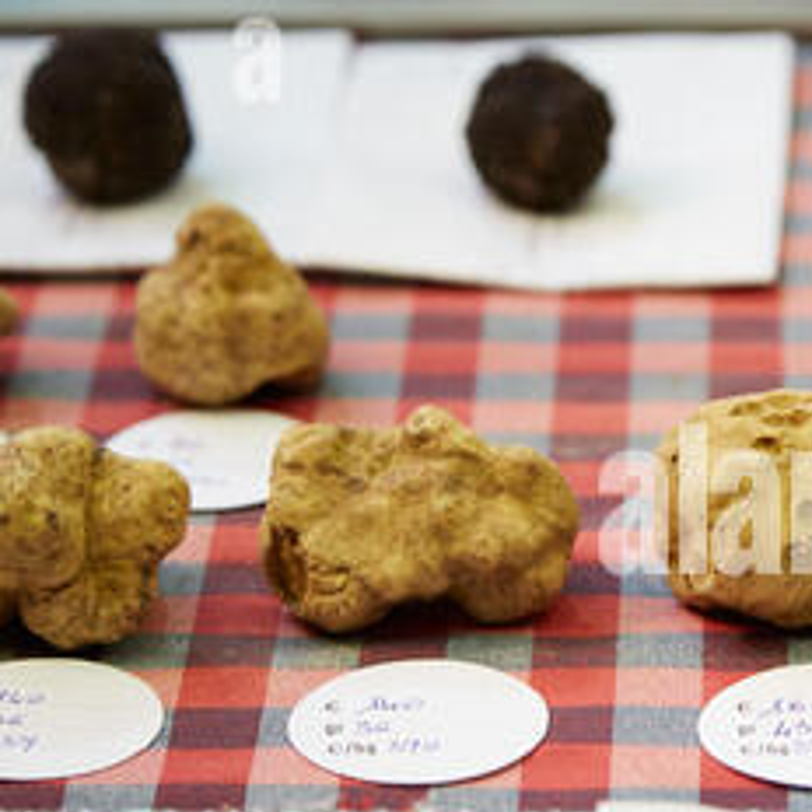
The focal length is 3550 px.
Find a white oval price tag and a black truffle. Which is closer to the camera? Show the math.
White oval price tag: pixel (418, 722), depth ≈ 62.9 cm
Black truffle: pixel (110, 113), depth ≈ 77.7 cm
Depths: 62.9 < 77.7
Closer: white oval price tag
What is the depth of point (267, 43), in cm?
84.2
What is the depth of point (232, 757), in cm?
62.7
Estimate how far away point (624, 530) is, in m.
0.692
